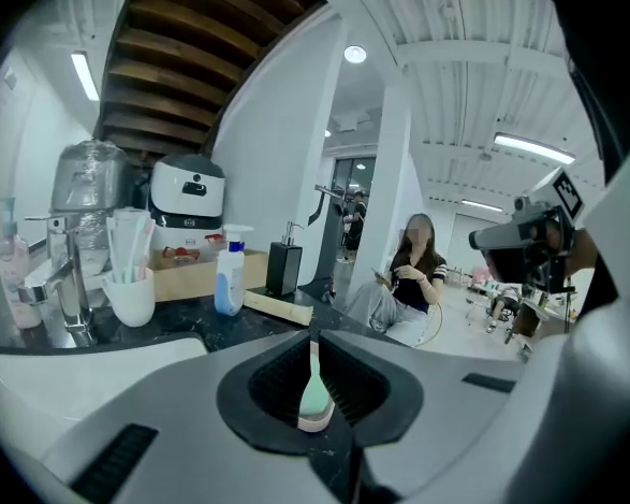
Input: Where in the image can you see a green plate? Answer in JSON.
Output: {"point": null}
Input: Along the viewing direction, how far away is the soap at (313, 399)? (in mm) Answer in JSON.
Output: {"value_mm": 146}
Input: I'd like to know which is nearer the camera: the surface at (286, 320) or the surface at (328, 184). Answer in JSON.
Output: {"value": "surface at (286, 320)"}
